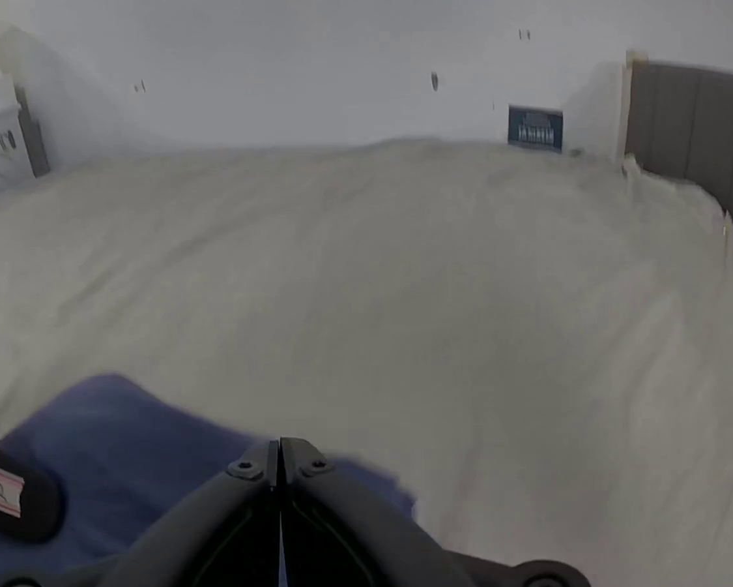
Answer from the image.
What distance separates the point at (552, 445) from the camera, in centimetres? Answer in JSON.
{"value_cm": 22.1}
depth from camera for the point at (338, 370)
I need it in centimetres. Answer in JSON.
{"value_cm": 27.7}
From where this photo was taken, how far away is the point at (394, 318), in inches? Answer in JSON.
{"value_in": 12.8}
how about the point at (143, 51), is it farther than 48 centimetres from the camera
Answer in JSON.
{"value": true}
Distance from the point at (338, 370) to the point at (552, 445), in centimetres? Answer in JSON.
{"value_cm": 16.5}
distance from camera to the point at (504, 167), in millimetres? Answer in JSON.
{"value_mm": 720}
